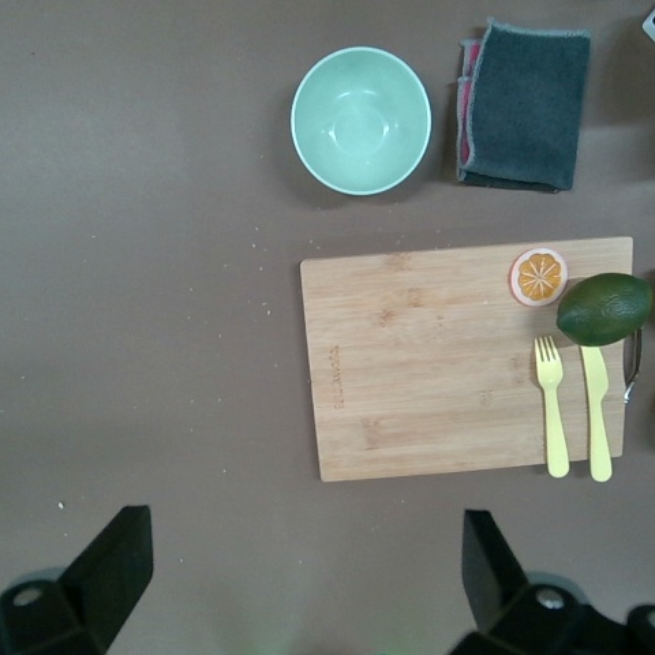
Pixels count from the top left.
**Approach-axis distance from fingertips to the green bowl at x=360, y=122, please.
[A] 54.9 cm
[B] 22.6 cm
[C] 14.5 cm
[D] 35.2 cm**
D

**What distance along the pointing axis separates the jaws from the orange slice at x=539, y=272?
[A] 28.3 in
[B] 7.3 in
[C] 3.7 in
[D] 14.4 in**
D

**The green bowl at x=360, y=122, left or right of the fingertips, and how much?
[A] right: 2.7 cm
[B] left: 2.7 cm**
A

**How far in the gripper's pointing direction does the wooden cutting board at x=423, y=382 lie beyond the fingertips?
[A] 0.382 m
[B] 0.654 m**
A

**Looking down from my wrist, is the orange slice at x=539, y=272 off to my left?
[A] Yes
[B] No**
B

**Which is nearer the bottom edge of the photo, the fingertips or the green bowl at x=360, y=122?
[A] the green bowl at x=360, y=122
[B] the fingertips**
B

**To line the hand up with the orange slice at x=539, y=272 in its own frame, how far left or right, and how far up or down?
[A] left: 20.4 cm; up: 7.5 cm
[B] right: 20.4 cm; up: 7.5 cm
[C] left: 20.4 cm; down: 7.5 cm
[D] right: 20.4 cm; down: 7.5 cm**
B

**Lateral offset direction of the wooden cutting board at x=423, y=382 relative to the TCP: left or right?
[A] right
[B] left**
A

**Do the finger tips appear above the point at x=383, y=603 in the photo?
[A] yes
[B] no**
A

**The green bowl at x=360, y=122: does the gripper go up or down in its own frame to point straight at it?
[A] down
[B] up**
B

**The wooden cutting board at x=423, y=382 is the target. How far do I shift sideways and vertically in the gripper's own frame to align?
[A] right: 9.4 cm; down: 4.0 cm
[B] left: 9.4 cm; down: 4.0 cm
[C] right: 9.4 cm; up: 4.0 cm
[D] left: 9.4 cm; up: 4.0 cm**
A

